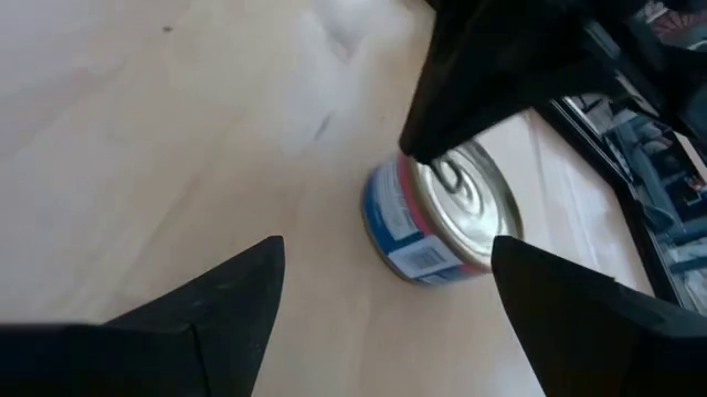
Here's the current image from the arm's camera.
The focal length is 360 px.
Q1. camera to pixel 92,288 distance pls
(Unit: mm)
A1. 110 mm or so.

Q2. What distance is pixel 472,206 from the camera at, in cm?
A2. I'd estimate 18.4 cm.

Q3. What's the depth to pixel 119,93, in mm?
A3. The depth is 144 mm.

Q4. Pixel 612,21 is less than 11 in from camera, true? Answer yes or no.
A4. yes

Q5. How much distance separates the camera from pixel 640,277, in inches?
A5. It's 17.6 in away.

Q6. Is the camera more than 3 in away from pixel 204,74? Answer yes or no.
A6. yes

